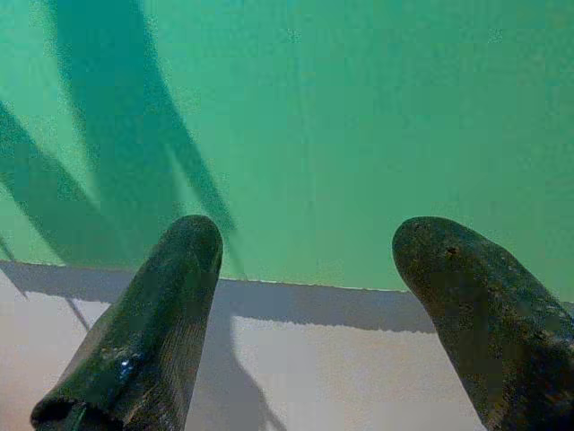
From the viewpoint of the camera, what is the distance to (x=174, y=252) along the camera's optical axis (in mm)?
76

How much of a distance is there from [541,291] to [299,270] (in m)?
0.14

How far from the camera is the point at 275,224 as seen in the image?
0.18 metres

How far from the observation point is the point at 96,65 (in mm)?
160

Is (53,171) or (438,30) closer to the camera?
(438,30)

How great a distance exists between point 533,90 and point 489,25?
0.088 ft

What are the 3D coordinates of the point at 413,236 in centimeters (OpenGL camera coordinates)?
(3.2, -0.6, -9.2)

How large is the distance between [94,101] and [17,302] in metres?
0.25

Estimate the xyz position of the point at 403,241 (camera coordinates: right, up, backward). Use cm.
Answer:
(3.1, -0.8, -9.6)

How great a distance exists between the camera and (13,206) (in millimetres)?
230

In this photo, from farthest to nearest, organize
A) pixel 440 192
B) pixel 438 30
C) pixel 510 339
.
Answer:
pixel 440 192, pixel 438 30, pixel 510 339

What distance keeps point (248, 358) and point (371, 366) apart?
91 millimetres

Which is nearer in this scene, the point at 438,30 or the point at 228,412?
the point at 438,30

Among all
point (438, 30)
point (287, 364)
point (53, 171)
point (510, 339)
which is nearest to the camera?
point (510, 339)

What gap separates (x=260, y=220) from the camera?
181mm

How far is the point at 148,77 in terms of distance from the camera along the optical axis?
0.16m

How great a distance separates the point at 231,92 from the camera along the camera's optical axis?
0.15 metres

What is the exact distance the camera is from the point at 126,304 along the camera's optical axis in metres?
0.06

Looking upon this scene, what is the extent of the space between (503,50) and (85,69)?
0.17 meters

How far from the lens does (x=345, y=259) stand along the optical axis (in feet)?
0.59

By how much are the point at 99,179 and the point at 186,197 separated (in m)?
0.05

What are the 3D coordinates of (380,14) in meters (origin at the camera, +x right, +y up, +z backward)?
(0.031, 0.066, -0.120)

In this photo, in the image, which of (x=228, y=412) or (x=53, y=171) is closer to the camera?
(x=53, y=171)
